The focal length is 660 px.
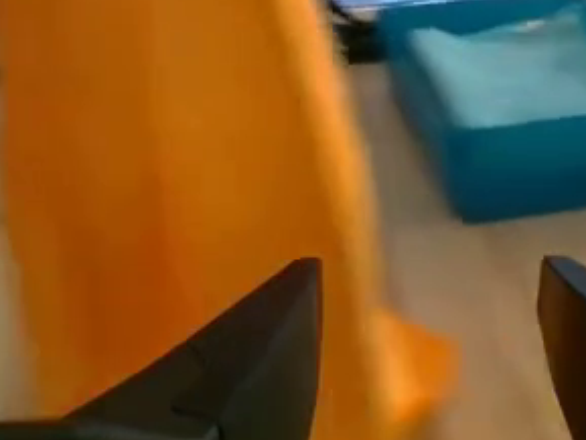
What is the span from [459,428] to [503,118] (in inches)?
9.57

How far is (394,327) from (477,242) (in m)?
0.09

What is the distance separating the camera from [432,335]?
1.015 feet

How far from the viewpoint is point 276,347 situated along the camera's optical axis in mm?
75

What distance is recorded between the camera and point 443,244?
377 millimetres

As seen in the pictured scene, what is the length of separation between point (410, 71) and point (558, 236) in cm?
18.4

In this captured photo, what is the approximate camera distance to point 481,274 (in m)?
0.35

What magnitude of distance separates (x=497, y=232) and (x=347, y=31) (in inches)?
14.10

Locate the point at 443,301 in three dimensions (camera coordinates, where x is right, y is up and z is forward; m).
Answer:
(0.078, -0.042, 0.337)

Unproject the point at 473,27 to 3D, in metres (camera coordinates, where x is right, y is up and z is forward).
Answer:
(0.162, 0.173, 0.564)

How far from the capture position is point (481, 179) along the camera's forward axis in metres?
0.37

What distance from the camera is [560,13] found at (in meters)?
0.54

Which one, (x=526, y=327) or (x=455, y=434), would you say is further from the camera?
(x=526, y=327)

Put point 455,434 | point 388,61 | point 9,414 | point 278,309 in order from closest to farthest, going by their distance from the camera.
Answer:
point 278,309 → point 455,434 → point 9,414 → point 388,61

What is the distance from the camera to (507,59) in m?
0.52

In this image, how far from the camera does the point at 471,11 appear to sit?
561 millimetres

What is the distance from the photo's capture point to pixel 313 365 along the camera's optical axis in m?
0.09

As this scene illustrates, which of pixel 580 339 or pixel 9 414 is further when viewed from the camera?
pixel 9 414

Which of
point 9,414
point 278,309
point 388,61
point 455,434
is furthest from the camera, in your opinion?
point 388,61

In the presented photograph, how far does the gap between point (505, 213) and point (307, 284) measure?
32.0 cm

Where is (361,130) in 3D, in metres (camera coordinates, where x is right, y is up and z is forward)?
(0.055, 0.070, 0.512)

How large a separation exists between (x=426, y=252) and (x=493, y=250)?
3.8 centimetres

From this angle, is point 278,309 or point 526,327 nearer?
point 278,309
